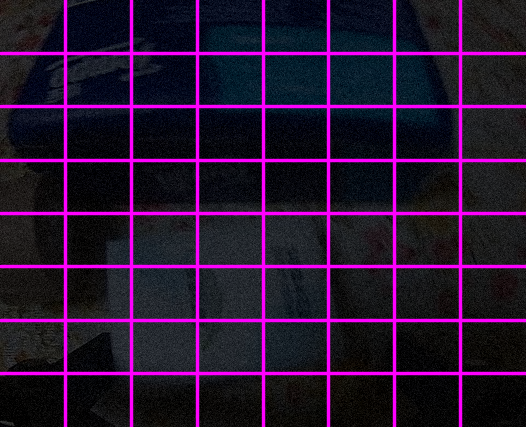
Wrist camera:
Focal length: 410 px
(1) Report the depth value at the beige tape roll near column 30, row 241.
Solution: 11 cm.
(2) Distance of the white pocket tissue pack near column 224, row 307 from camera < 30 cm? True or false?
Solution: True.
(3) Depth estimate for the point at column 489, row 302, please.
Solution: 15 cm.
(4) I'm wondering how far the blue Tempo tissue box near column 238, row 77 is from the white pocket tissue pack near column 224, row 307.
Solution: 7 cm.
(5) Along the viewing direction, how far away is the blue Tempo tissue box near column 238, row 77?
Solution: 12 cm.
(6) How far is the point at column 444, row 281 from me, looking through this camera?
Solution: 16 cm.
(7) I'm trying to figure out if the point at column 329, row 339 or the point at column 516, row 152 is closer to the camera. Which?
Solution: The point at column 329, row 339.
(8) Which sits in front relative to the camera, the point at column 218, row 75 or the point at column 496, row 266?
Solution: The point at column 218, row 75.
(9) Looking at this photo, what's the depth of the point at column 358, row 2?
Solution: 14 cm.
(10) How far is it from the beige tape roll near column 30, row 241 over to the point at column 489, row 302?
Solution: 18 cm.
